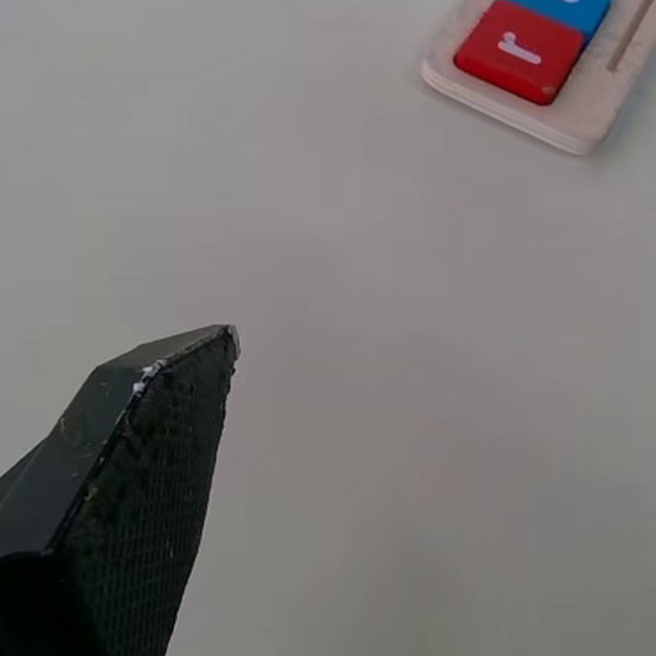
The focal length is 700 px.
How far should the jaws open to grab the red block near <518, 48>?
a) 32 mm
b) 45 mm
Answer: a
Could you estimate how far the red block near <518, 48> is from the camera?
a) 113 mm
b) 218 mm
Answer: b
